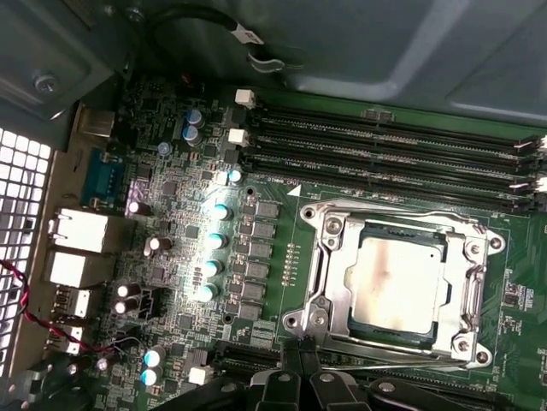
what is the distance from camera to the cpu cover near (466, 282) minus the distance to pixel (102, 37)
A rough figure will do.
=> ~4 cm
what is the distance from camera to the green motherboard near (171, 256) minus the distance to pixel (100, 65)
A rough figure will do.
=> ~5 cm
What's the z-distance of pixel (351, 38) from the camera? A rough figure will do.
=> ~14 cm
